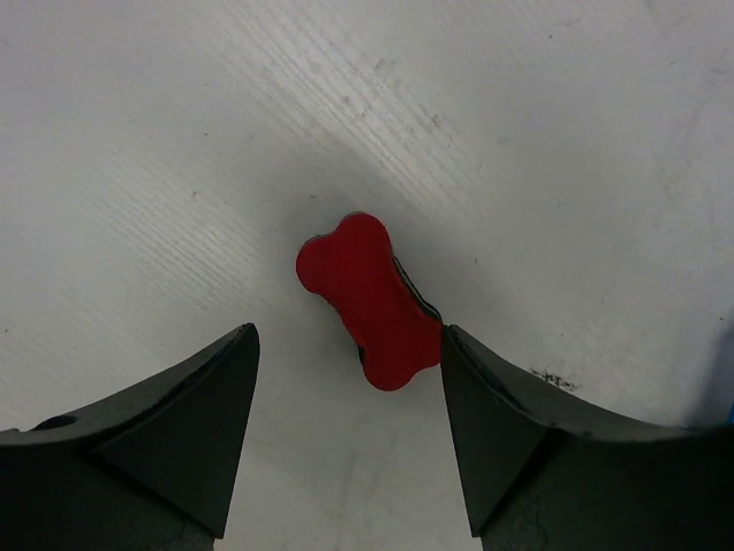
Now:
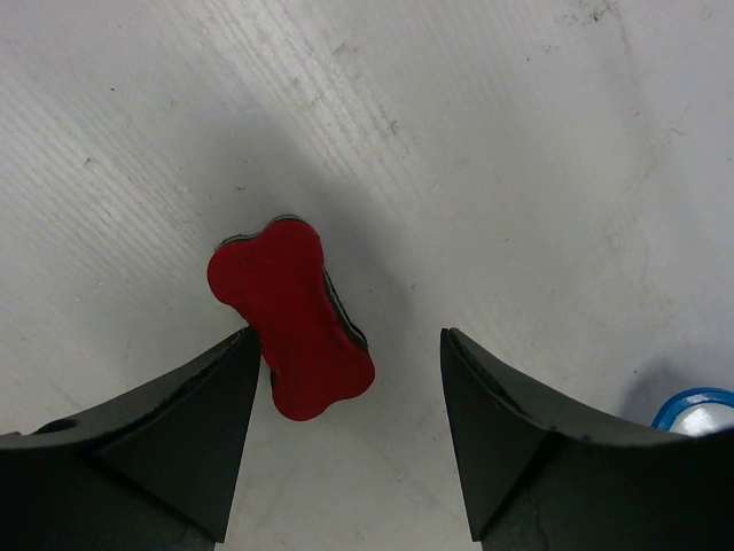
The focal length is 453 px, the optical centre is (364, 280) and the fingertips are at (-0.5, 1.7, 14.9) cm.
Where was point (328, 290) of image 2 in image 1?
[399, 272]
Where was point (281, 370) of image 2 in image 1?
[367, 346]
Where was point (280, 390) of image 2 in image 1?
[368, 364]
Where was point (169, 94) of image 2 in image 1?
[248, 129]
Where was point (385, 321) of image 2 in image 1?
[456, 295]
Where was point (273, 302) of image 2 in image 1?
[353, 286]
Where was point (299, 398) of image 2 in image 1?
[386, 370]
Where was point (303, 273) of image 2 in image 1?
[374, 258]
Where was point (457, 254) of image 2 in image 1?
[512, 225]
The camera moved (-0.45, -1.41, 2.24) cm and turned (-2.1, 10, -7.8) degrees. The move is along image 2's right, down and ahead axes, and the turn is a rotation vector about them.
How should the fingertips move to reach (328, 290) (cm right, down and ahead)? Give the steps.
In image 1: (399, 272)
Lens distortion: small
Without the rotation = (399, 272) rotated by (2.1, -10, 7.8) degrees = (322, 255)
Disparity in y = 255 − 290 = -35 px
Pixels from centre = 255 − 280 = -25 px
Depth = (focal length × move down − pixels from centre × move ahead) / disparity = (453 × (-1.41) − (-25) × 2.24) / (-35) = (-638.73 − (-56)) / (-35) = -582.73 / (-35) = 16.6 cm
Right of the camera = (x − centre x) × depth / focal length = (328 − 364) × 16.6 / 453 = -1.3 cm
Down from the camera = (y − centre y) × depth / focal length = (290 − 280) × 16.6 / 453 = 0.4 cm
Offset = (right, down, depth) − fingertips = (-1.3, 0.4, 16.6) − (-0.5, 1.7, 14.9) = (-0.8, -1.3, 1.7) cm
If I closed now, would that point be between the fingertips? no
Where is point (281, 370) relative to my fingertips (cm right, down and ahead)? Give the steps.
In image 1: (367, 346)
Lens distortion: small
Without the rotation = (367, 346) rotated by (2.1, -10, 7.8) degrees = (280, 324)
Disparity in y = 324 − 370 = -46 px
Pixels from centre = 324 − 280 = 44 px
Depth = (focal length × move down − pixels from centre × move ahead) / disparity = (453 × (-1.41) − 44 × 2.24) / (-46) = (-638.73 − 98.56) / (-46) = -737.29 / (-46) = 16.0 cm
Right of the camera = (x − centre x) × depth / focal length = (281 − 364) × 16.0 / 453 = -2.9 cm
Down from the camera = (y − centre y) × depth / focal length = (370 − 280) × 16.0 / 453 = 3.2 cm
Offset = (right, down, depth) − fingertips = (-2.9, 3.2, 16.0) − (-0.5, 1.7, 14.9) = (-2.4, 1.5, 1.1) cm
If I closed now, would that point be between the fingertips? maybe
